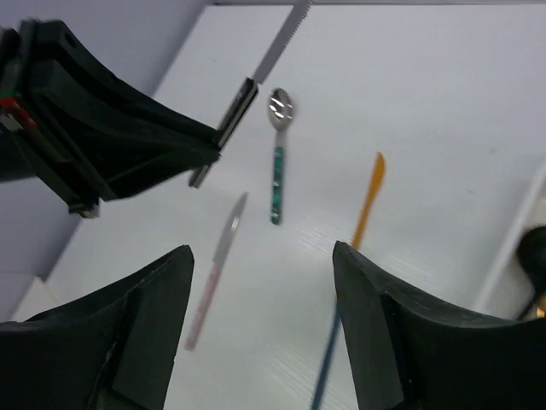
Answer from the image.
Quick sanity check: is the teal spoon handle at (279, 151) closer than 20 centimetres to the end effector tips?
[a] No [b] Yes
Answer: [a] No
To grab the knife at (232, 224), do I steer left or right?
[a] left [b] right
Answer: [a] left
How far must the end effector move forward until its tips are level with the knife at (232, 224)?
[a] 6 centimetres [b] 22 centimetres [c] 4 centimetres [d] 12 centimetres
Answer: [b] 22 centimetres
